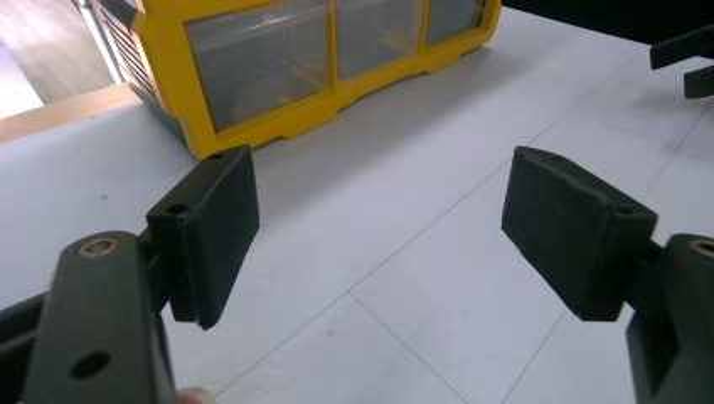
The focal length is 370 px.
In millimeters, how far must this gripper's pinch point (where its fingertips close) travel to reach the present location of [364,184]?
168

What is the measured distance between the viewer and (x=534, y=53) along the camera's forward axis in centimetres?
46.6

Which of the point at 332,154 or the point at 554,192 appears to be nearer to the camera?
the point at 554,192

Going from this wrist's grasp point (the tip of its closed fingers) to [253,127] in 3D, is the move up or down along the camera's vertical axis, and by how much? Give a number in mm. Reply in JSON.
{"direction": "up", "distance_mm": 54}

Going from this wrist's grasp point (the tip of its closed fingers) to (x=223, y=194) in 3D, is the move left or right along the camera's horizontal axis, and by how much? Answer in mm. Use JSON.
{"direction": "left", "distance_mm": 37}

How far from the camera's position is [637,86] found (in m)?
0.406

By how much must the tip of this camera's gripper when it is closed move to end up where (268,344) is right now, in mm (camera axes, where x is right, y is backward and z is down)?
(-50, -78, 77)

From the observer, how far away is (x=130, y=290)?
0.198 ft

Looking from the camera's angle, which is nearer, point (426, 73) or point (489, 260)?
point (489, 260)

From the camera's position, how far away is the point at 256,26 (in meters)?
0.243

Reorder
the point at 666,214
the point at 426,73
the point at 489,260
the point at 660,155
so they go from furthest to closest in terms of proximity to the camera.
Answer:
the point at 426,73 → the point at 660,155 → the point at 666,214 → the point at 489,260

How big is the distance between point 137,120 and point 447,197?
0.284m

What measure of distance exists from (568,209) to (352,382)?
13.3cm

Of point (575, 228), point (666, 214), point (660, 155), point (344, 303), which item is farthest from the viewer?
point (660, 155)

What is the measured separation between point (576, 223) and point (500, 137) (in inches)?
10.32

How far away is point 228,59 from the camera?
0.814 ft

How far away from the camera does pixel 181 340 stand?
0.185m

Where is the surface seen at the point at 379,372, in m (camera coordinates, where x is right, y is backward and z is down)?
(0.011, -0.177, 0.083)

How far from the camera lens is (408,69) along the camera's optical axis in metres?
0.384

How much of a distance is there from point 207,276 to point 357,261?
14.9cm

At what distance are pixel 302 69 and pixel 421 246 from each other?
17.5 centimetres

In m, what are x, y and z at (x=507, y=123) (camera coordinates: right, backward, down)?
(0.142, -0.342, -0.074)

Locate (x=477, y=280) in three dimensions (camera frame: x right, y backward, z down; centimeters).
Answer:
(7.1, -21.6, 4.6)

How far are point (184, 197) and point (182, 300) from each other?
2.3cm

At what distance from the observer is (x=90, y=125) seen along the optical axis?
326mm

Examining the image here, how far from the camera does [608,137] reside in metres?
0.331

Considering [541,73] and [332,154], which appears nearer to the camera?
[332,154]
